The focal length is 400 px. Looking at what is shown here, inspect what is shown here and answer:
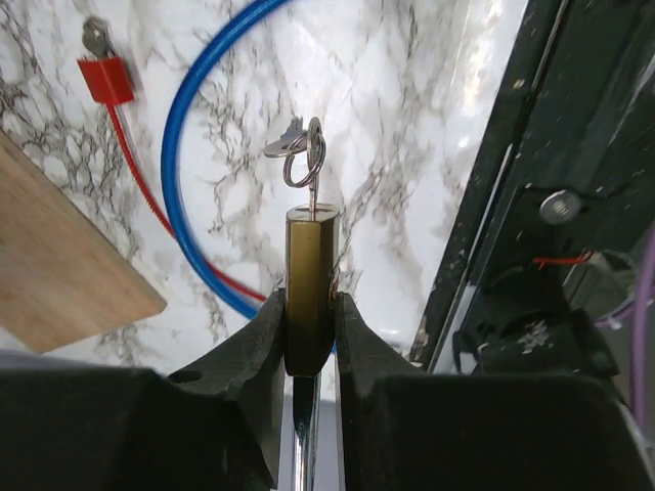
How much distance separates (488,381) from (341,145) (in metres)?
0.299

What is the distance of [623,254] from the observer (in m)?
0.345

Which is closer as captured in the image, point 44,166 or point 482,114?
point 482,114

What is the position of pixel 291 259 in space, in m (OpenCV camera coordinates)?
(-0.011, 0.002, 0.109)

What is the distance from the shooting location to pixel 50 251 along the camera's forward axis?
0.402m

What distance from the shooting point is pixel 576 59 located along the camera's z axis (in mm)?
265

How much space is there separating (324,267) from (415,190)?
0.240 metres

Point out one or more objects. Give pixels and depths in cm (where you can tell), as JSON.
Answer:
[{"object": "key ring", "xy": [305, 164]}, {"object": "small silver key", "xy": [311, 197]}, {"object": "brass padlock", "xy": [309, 277], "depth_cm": 10.9}]

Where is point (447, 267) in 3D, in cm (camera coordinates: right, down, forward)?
(11.1, 1.6, 38.0)

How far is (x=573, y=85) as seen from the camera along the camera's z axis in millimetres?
274

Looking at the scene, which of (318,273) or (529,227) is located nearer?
(318,273)

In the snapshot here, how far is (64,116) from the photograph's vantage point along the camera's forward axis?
326mm

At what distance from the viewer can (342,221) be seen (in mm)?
358

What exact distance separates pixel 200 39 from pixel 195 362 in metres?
0.270

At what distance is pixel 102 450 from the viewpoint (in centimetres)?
3.0

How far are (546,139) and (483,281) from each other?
0.455 feet

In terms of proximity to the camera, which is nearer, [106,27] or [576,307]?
[106,27]

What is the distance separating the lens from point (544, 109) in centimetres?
28.6
